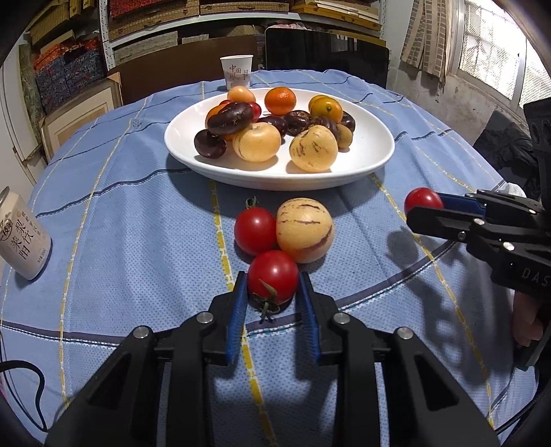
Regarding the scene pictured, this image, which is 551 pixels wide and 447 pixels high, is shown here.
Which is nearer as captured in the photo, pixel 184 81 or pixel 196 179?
pixel 196 179

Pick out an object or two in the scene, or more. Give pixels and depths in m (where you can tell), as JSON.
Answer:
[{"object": "green calyx", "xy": [271, 298], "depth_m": 0.105}, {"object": "drink can", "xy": [21, 237]}, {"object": "blue striped tablecloth", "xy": [137, 213], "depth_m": 0.164}, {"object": "paper cup", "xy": [236, 71], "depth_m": 0.358}, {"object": "striped pepino melon", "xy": [304, 230], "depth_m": 0.114}]

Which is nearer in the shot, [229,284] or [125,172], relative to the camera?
[229,284]

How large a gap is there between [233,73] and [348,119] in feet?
0.972

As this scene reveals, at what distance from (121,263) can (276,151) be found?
163 millimetres

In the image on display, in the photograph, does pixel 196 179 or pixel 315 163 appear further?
pixel 196 179

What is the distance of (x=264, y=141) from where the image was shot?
17.1 cm

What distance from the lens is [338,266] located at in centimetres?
13.7

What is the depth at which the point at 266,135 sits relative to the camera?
17.1 cm

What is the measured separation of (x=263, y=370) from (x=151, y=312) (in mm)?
79

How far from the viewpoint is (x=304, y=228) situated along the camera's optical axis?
0.376ft

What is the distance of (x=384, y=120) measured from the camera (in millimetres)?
296

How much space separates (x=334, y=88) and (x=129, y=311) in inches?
22.96

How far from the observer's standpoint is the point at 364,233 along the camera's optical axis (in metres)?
0.155

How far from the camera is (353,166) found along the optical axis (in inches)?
7.69

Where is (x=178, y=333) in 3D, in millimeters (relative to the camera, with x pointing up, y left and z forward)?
(-39, 34, 65)

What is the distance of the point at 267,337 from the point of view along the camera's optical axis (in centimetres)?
10.8

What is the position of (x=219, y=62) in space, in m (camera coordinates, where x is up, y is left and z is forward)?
(0.949, 0.308, 0.925)
